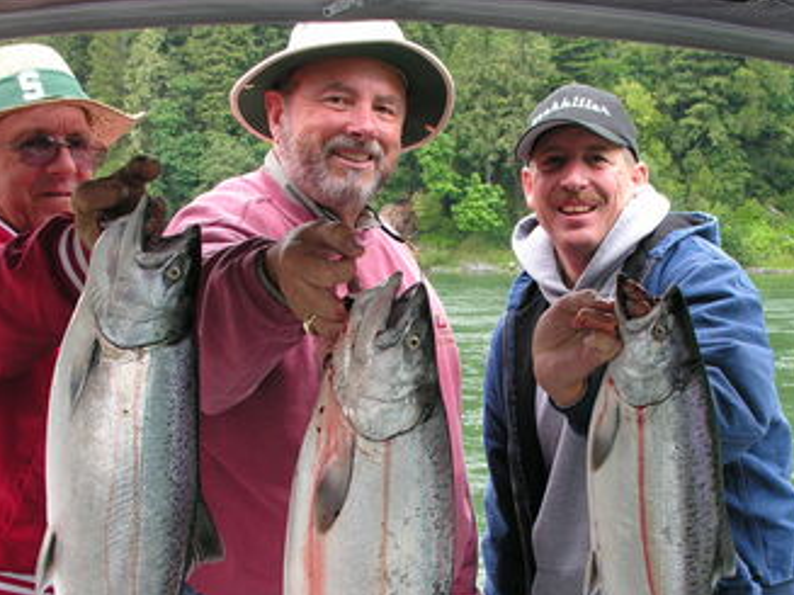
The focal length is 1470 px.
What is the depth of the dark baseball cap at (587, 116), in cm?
213.0
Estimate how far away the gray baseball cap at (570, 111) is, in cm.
213.0
